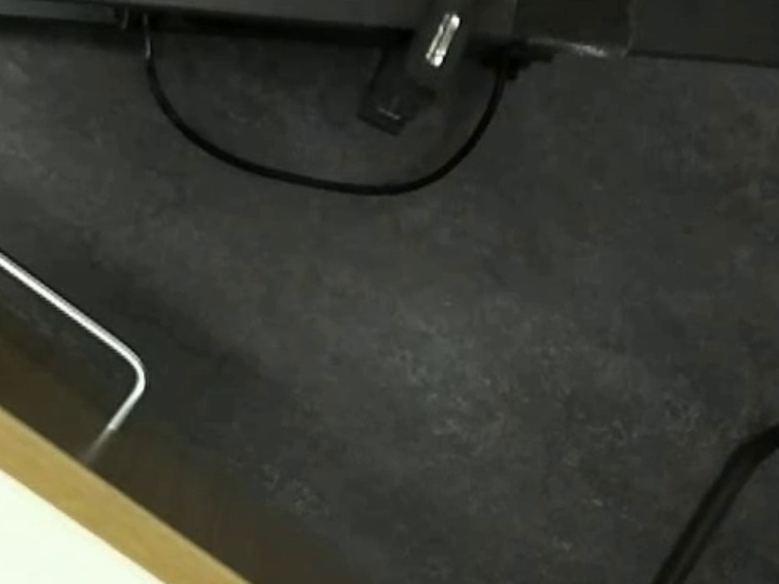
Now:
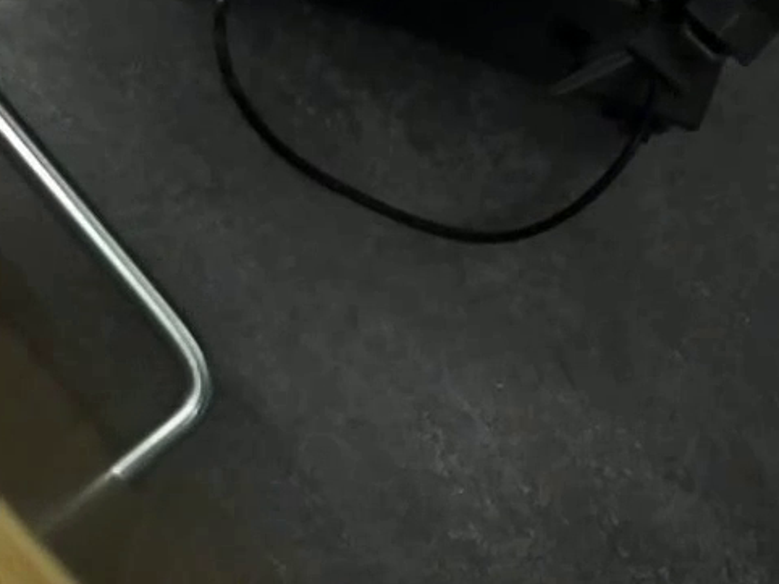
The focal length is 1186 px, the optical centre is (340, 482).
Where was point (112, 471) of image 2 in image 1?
[108, 428]
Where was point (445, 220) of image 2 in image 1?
[370, 181]
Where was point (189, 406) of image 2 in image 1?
[139, 388]
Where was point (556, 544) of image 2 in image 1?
[522, 420]
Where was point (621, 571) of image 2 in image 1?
[581, 430]
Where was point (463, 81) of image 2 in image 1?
[357, 66]
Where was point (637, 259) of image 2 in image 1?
[534, 174]
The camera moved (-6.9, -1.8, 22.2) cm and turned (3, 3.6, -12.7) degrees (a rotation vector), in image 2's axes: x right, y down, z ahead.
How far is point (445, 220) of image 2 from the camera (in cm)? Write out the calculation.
In image 1: (370, 181)
Lens distortion: small
Corrected for the turn = (370, 181) rotated by (-3, -3.6, 12.7) degrees = (354, 252)
Disparity in x = 354 − 445 = -91 px
Pixels from centre = 354 − 340 = 14 px
Depth = (focal length × move right − pixels from centre × move ahead) ÷ disparity = (1186 × (-6.9) − 14 × 22.2) ÷ (-91) = (-8183.4 − 310.8) ÷ (-91) = -8494.2 ÷ (-91) = 93.3 cm
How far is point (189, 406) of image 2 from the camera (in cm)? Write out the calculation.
In image 1: (139, 388)
Lens distortion: small
Corrected for the turn = (139, 388) rotated by (-3, -3.6, 12.7) degrees = (82, 399)
Disparity in x = 82 − 189 = -107 px
Pixels from centre = 82 − 340 = -258 px
Depth = (focal length × move right − pixels from centre × move ahead) ÷ disparity = (1186 × (-6.9) − (-258) × 22.2) ÷ (-107) = (-8183.4 − (-5727.6)) ÷ (-107) = -2455.8 ÷ (-107) = 23.0 cm
